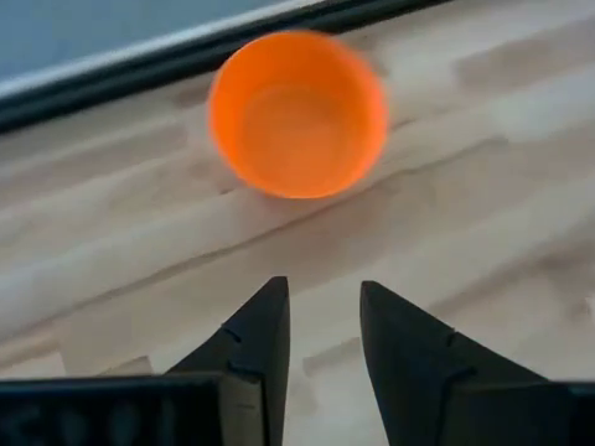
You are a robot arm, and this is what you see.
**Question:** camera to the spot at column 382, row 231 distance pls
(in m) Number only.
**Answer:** 0.305

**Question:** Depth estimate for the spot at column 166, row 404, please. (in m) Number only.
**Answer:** 0.035

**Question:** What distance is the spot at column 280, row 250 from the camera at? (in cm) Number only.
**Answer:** 29.4

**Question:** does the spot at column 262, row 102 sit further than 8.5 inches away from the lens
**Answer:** yes

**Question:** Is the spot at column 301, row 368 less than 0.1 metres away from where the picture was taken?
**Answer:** no

